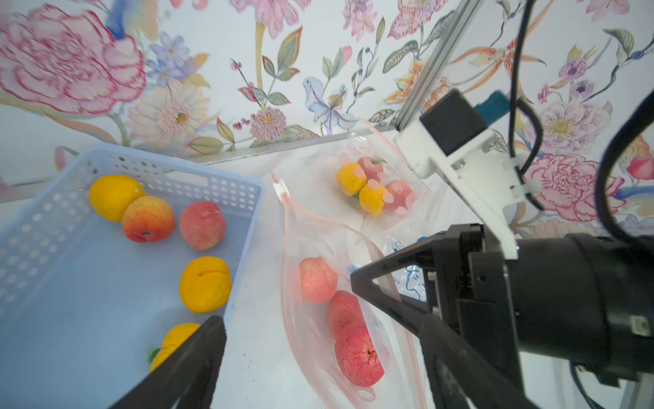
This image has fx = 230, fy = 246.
Would at least one of these be false in the camera view: 'the peach @ (203,225) is right of the gripper', 'the gripper is left of the peach @ (203,225)'? Answer: yes
To come at the peach @ (203,225) from its side facing away from the gripper, should you approach it from its right or left, in the camera's view? Answer: left
